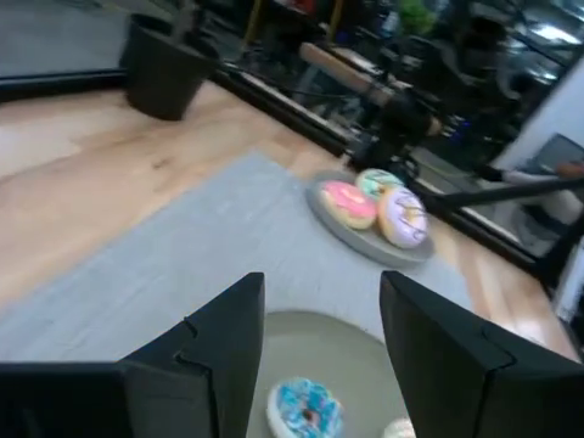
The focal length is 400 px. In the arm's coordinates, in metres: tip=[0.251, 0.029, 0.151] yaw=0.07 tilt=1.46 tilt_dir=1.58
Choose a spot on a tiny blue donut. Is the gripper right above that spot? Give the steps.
Tiny blue donut: pixel (304, 413)
Spot straight below the gripper: below the image
Gap right in the image ≈ 0.066 m
Gap up in the image ≈ 0.073 m
Image right, in the arm's axes = (cos(yaw), sin(yaw)) = (cos(0.07), sin(0.07)) = (0.998, 0.070)
Image up, in the arm's axes = (-sin(yaw), cos(yaw)) = (-0.070, 0.998)
Move = gap right · image right + gap up · image up = 0.066 · (0.998, 0.070) + 0.073 · (-0.070, 0.998) = (0.061, 0.077) m
Goal = tip + move = (0.251, 0.029) + (0.061, 0.077) = (0.312, 0.106) m
Length of the move = √(0.061² + 0.077²) = 0.098 m
Lined up (within 0.02 m)? 0.098 ≥ 0.02, so no
